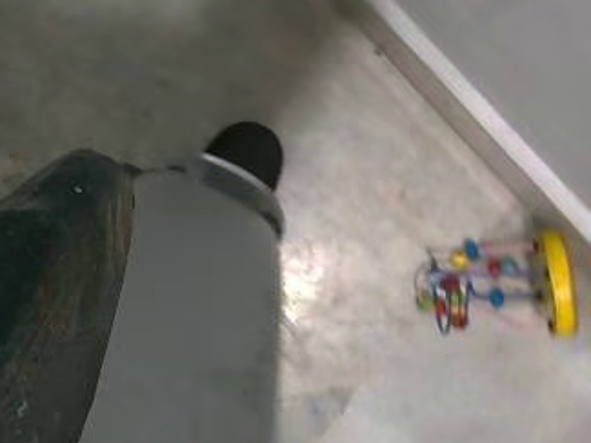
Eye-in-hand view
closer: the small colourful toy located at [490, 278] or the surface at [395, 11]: surface at [395, 11]
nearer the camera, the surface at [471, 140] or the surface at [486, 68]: surface at [486, 68]
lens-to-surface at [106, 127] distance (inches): 25.0
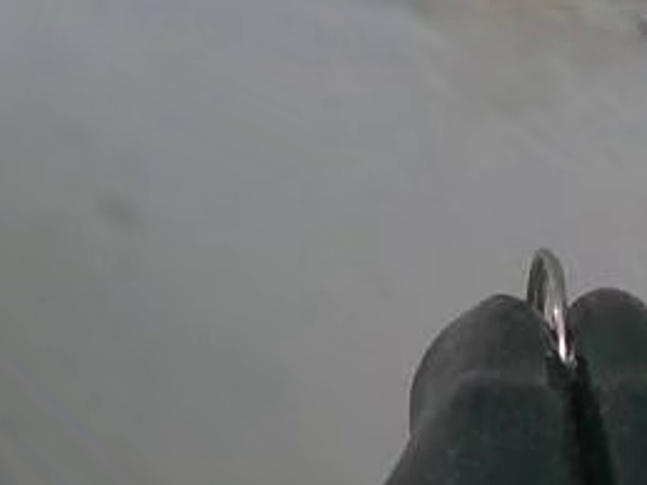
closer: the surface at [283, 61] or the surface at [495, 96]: surface at [495, 96]
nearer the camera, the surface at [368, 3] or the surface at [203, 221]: surface at [368, 3]
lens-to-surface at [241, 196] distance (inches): 19.3
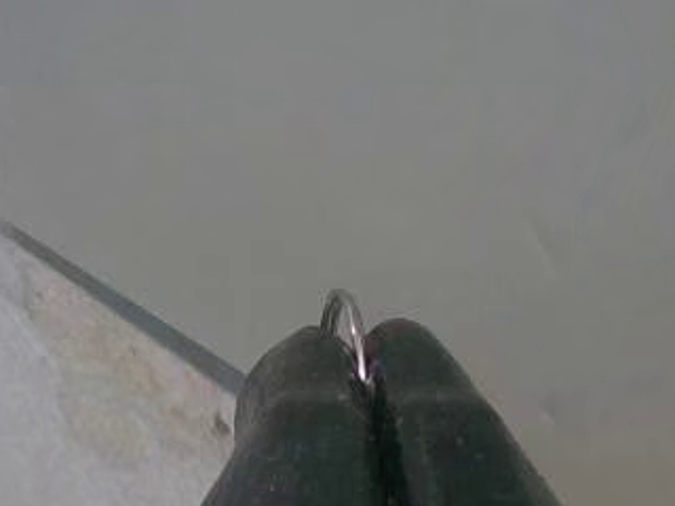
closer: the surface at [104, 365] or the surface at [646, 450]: surface at [646, 450]
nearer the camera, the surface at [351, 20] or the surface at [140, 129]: surface at [351, 20]
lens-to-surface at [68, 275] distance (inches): 8.5
